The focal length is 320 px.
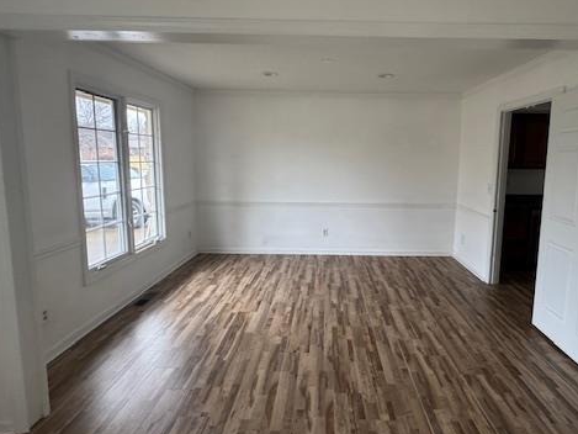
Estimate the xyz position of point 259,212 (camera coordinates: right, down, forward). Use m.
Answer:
(-0.42, -0.09, 5.13)

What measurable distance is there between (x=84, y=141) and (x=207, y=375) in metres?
2.21

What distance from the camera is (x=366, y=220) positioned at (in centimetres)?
493

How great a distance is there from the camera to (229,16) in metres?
1.52

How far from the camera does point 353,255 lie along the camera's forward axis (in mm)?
5025

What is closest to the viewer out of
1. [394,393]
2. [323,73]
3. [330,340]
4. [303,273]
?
[394,393]

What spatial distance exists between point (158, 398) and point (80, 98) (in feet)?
8.15

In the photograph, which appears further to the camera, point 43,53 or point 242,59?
point 242,59

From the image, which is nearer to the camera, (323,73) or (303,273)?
(323,73)

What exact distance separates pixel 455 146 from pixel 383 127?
113 centimetres

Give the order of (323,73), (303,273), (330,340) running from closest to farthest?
1. (330,340)
2. (323,73)
3. (303,273)

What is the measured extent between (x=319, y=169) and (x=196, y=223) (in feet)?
6.88

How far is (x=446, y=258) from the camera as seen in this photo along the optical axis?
4.78m

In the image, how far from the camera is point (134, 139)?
3713 millimetres

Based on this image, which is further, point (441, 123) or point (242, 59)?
point (441, 123)

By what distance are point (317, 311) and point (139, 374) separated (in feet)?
5.09

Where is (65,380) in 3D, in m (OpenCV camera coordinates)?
(-1.49, 1.10, 2.51)

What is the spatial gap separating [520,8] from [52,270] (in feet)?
11.3

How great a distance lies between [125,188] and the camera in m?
3.53

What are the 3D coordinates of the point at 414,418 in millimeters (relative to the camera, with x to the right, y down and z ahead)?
(766, 1196, 1938)

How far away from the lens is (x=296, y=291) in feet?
12.4

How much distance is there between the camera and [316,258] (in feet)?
16.3

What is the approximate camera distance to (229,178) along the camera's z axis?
5077mm
